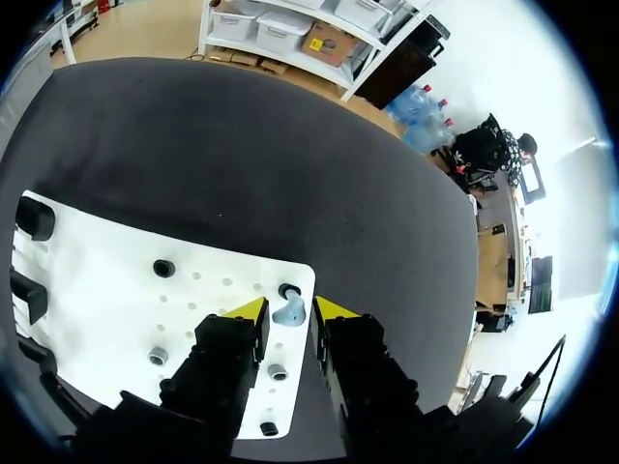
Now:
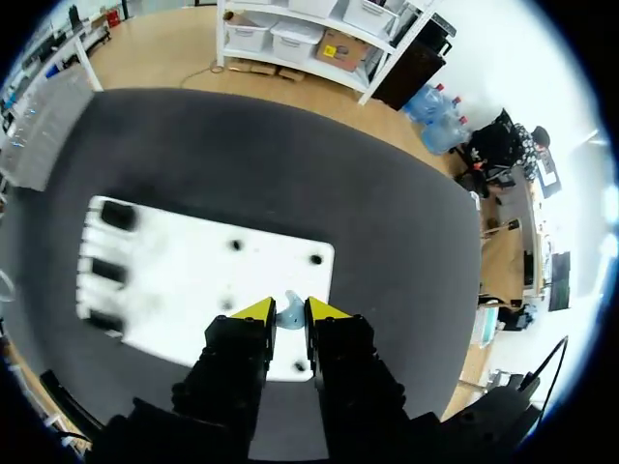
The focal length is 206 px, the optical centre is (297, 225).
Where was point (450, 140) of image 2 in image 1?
[433, 142]
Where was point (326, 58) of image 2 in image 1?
[311, 51]
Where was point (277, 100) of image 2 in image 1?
hidden
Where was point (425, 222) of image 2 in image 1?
[427, 231]
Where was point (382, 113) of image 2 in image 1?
[365, 110]
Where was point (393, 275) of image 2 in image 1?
[390, 302]
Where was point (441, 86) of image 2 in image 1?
[428, 87]
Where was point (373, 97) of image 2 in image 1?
[356, 94]
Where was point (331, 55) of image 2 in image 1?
[317, 49]
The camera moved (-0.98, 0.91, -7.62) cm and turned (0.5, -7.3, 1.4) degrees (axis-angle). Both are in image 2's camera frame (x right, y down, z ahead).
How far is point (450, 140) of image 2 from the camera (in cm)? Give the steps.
Same point in image 1: (433, 142)
Lens distortion: too large to triangulate
Estimated depth ≈ 118.7 cm
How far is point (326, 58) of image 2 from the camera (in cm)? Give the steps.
Same point in image 1: (311, 51)
Lens distortion: too large to triangulate
Estimated depth ≈ 110.1 cm
